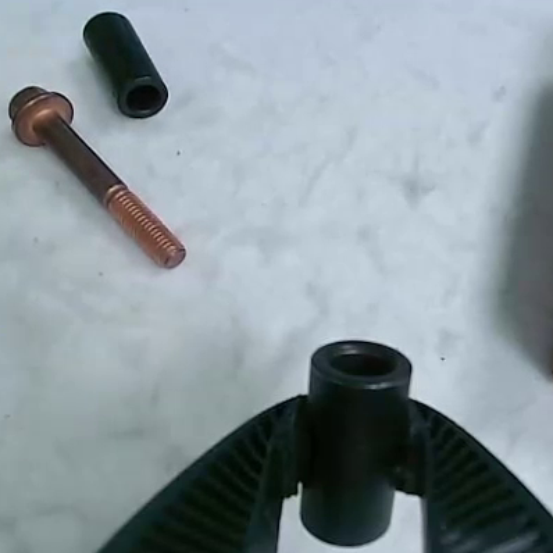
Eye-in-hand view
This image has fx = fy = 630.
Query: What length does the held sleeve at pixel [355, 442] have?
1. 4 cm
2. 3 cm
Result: 1
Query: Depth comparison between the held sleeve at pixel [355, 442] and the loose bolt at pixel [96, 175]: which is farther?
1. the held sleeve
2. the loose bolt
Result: 2
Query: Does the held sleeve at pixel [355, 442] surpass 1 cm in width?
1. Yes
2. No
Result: 1
